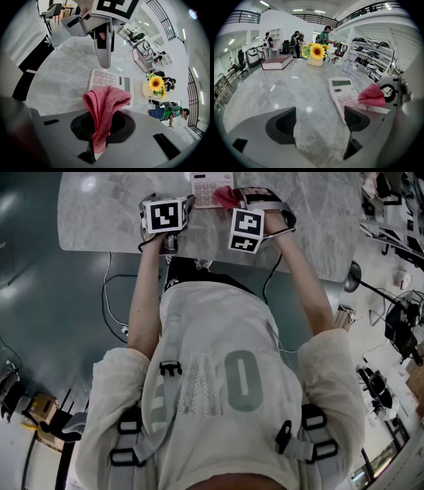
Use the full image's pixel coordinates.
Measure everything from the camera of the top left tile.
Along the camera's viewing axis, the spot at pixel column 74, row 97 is 11.5 centimeters out.
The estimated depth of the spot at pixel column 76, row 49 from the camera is 14.5 centimeters.
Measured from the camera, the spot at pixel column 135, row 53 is 35.9 centimeters away.
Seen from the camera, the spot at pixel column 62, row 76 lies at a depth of 10.9 centimeters.
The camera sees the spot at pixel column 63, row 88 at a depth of 10.5 centimeters.
